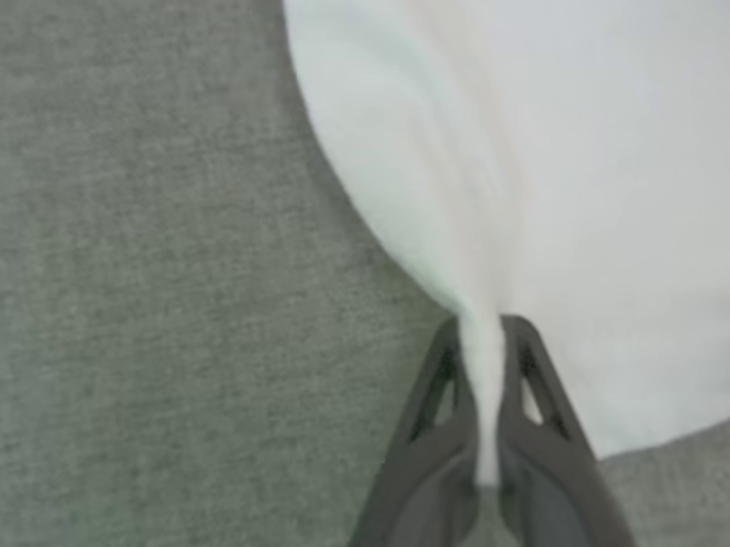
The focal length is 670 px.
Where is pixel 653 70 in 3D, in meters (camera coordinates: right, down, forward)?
(0.052, -0.037, 0.114)

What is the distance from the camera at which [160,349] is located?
112mm

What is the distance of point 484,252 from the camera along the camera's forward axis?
108 millimetres

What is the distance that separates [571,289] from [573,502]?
4.7 cm

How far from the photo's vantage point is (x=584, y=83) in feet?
0.38

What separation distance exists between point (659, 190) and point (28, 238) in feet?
0.35

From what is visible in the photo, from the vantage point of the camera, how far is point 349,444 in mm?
106

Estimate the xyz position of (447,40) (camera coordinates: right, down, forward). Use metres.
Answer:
(0.015, -0.040, 0.115)

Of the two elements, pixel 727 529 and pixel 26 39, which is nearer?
pixel 727 529

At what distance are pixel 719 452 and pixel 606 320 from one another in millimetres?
30

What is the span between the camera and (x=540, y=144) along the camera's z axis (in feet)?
0.37

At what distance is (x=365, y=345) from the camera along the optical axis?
11.0cm

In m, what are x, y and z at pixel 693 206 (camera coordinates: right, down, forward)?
(0.057, -0.012, 0.108)

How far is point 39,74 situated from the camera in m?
0.13

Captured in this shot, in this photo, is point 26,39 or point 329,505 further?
point 26,39

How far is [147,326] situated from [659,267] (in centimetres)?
8.4

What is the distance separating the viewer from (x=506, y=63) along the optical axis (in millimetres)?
115

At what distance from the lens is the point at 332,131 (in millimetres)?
111

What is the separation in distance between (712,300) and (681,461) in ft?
0.09

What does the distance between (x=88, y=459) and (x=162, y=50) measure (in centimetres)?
7.1
